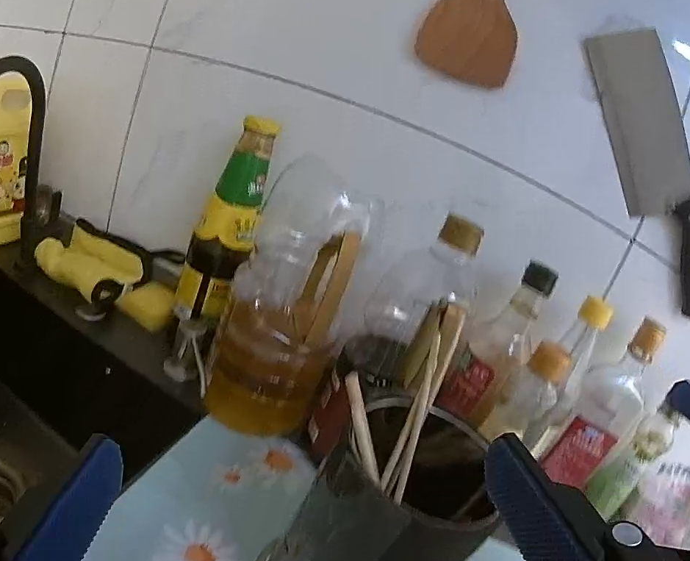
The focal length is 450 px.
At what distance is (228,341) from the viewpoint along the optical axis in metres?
0.389

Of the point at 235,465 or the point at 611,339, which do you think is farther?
the point at 611,339

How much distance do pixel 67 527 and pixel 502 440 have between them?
4.05 inches

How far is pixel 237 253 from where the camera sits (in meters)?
0.448

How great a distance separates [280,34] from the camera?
441 mm

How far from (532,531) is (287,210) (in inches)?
16.19

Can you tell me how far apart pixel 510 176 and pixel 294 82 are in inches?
9.58

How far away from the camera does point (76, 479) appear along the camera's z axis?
0.251 ft

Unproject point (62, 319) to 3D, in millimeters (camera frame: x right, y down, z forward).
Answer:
(-321, 41, 445)

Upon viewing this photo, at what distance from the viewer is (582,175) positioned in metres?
0.393

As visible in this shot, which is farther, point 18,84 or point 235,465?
point 18,84

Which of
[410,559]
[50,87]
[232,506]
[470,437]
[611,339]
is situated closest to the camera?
[410,559]

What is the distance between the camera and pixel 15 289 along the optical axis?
1.519 ft

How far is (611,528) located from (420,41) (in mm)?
433

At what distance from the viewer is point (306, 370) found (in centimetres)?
39.6

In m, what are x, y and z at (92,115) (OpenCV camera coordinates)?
(-0.348, -0.241, 0.538)

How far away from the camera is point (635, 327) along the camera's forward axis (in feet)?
1.340

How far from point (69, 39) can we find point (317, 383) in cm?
61.3

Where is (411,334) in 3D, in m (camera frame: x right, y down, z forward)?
(0.055, 0.044, 0.369)

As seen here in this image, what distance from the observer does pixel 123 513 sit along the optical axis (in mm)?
272

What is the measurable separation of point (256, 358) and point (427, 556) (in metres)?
0.236

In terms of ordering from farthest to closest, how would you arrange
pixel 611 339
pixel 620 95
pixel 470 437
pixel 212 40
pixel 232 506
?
pixel 212 40, pixel 611 339, pixel 620 95, pixel 232 506, pixel 470 437
